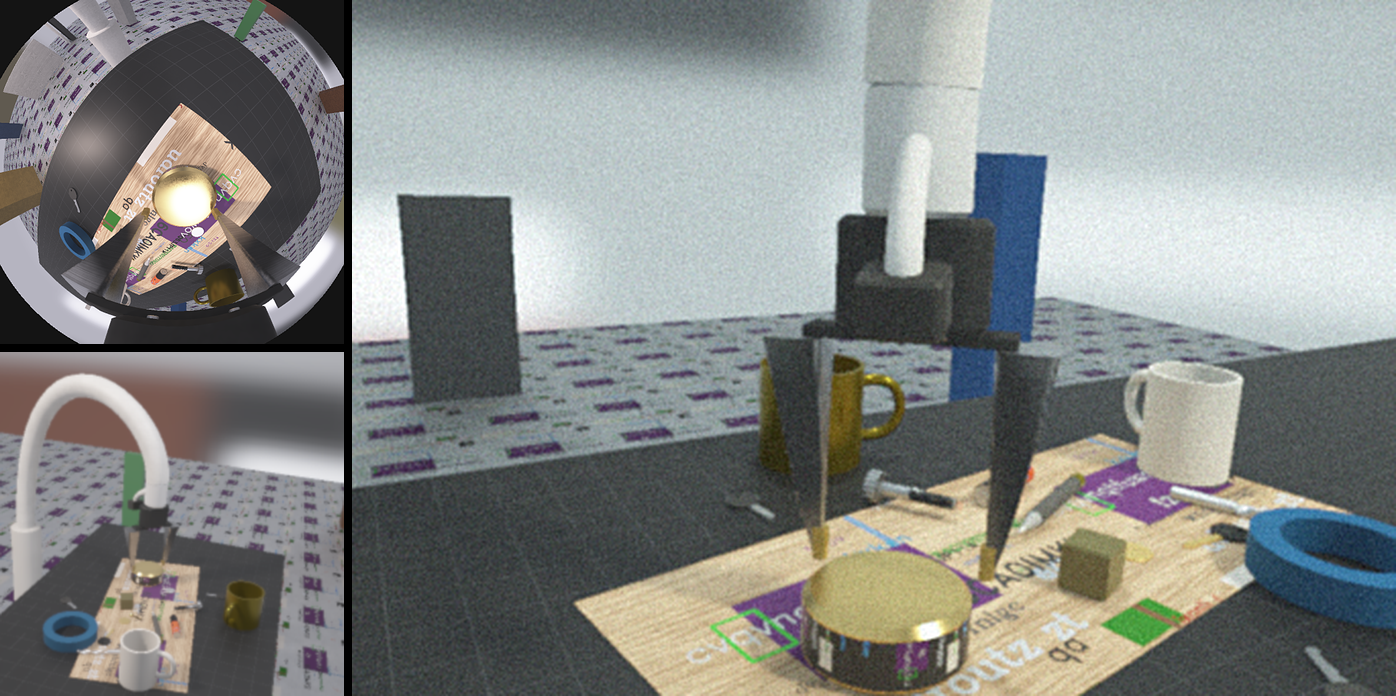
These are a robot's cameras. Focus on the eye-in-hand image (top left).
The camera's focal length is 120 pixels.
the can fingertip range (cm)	1.9
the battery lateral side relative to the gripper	left
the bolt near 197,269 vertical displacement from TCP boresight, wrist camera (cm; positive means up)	-16.4
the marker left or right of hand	left
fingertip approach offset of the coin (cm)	3.5
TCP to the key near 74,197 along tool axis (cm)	4.1
